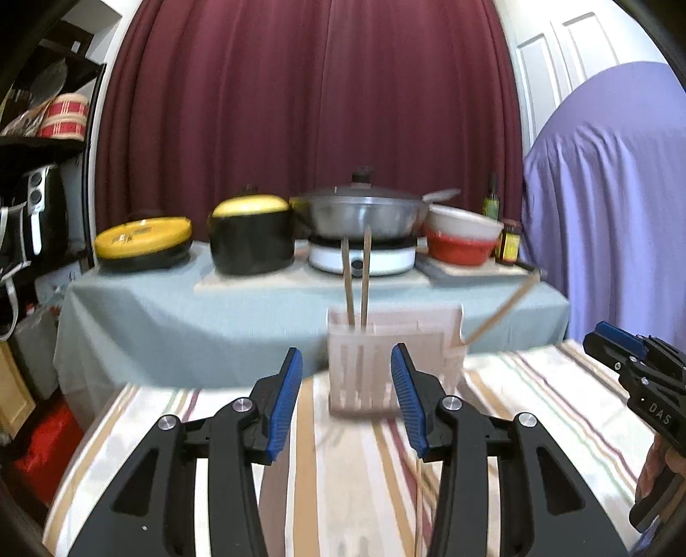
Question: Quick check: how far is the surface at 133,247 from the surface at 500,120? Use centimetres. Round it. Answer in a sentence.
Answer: Taking depth into account, the surface at 133,247 and the surface at 500,120 are 121 cm apart.

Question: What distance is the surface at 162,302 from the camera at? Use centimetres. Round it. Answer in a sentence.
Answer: Relative to the camera, the surface at 162,302 sits at a depth of 43 cm.

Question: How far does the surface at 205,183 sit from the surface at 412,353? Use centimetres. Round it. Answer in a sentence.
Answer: The vector from the surface at 412,353 to the surface at 205,183 has a length of 92 cm.

